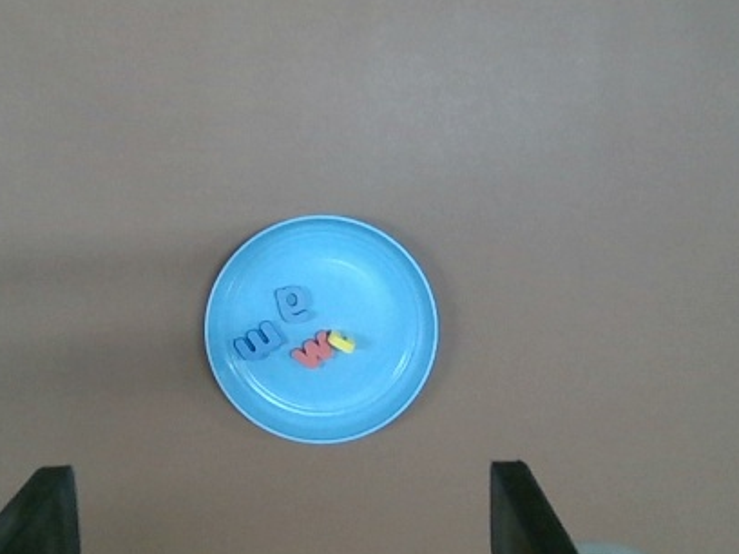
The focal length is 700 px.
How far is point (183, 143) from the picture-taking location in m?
0.590

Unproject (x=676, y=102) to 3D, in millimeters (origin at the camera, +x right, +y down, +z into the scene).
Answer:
(265, -151, 607)

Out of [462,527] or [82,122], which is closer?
[82,122]

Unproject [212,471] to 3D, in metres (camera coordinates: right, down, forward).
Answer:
(-0.141, 0.174, 0.638)

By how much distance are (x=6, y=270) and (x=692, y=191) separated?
60.5 cm

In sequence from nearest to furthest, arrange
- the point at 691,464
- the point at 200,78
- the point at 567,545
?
1. the point at 567,545
2. the point at 200,78
3. the point at 691,464

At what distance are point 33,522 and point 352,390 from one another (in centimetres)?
50.5

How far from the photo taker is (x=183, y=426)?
630 mm

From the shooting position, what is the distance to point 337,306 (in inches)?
24.28

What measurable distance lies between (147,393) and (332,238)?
0.708 ft

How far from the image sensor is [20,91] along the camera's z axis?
57.5cm

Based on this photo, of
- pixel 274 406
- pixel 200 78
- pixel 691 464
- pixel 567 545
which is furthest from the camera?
pixel 691 464

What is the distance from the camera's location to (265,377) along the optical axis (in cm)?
62.0

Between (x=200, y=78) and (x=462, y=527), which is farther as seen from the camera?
(x=462, y=527)

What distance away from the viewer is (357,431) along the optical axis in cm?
61.6

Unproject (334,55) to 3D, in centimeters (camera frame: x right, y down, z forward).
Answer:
(-3.0, -18.9, 58.5)

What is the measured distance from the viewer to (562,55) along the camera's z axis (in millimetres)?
595

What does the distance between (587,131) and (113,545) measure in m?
0.563

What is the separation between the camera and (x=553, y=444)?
65.1cm

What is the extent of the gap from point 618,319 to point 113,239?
1.475ft

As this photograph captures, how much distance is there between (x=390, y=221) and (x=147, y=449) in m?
0.298

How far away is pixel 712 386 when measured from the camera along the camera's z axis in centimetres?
65.0
